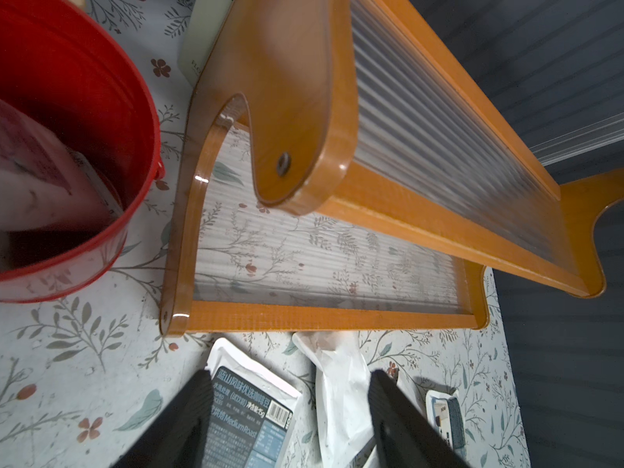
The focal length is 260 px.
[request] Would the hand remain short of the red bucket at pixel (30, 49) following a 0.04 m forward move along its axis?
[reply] yes
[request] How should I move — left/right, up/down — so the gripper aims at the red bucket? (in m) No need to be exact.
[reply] left 0.10 and up 0.10
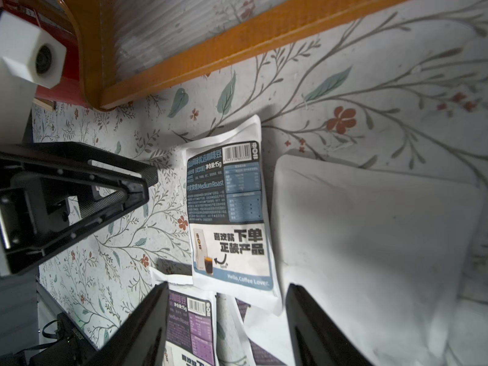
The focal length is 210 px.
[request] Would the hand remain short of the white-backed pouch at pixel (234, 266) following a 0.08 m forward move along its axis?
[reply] no
